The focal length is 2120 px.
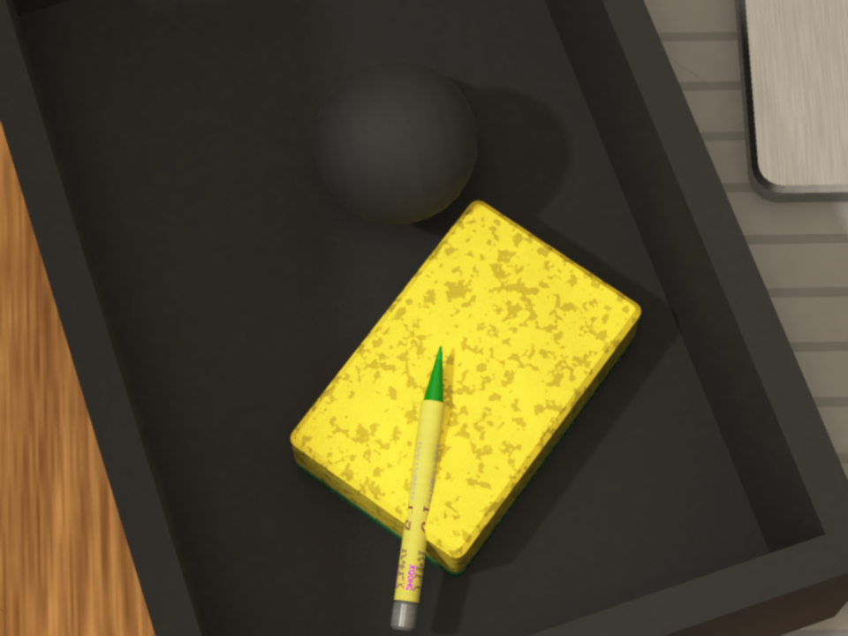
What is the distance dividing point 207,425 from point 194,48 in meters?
0.137

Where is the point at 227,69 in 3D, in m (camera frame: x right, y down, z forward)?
(-0.068, -0.086, 0.731)

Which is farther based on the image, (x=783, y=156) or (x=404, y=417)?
(x=783, y=156)

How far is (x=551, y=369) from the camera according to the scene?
2.172 feet

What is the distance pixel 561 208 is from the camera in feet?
2.338

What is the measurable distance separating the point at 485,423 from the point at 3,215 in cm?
18.5

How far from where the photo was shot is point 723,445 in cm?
68.4

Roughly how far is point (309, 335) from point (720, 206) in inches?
5.77

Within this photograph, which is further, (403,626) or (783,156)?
(783,156)

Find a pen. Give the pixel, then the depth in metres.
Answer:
(420, 501), 0.645 metres

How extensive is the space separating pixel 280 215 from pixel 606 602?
16.9cm

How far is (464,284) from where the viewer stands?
26.45 inches

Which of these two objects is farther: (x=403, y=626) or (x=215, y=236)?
(x=215, y=236)

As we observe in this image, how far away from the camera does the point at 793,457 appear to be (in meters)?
0.608

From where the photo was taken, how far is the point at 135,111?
28.56 inches

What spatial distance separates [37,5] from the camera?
73.6 cm

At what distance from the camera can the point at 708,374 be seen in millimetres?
676

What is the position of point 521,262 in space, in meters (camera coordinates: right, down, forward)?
(0.031, -0.018, 0.674)
